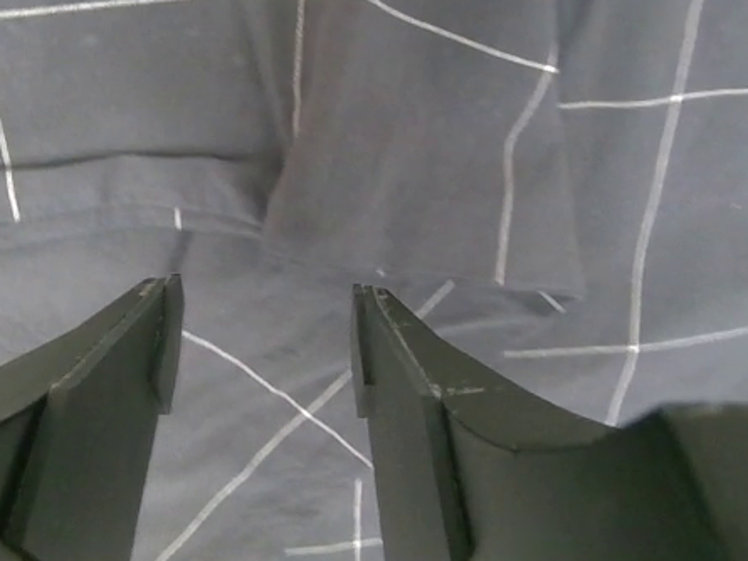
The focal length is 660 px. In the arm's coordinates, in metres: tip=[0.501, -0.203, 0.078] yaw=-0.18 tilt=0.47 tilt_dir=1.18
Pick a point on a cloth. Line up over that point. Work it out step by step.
Cloth: pixel (493, 68)
Where the gripper would land: (251, 205)
Gap right in the image ≈ 0.069 m
Gap up in the image ≈ 0.041 m
Image right, in the arm's axes = (cos(yaw), sin(yaw)) = (cos(-0.18), sin(-0.18)) = (0.984, -0.179)
Image up, in the arm's axes = (-sin(yaw), cos(yaw)) = (0.179, 0.984)
Move = gap right * image right + gap up * image up = 0.069 * (0.984, -0.179) + 0.041 * (0.179, 0.984) = (0.075, 0.028) m
Goal = tip + move = (0.501, -0.203) + (0.075, 0.028) = (0.576, -0.175) m
Distance to move = sqrt(0.075^2 + 0.028^2) = 0.080 m
Lined up before moving (within 0.02 m)? 0.080 >= 0.02, so no
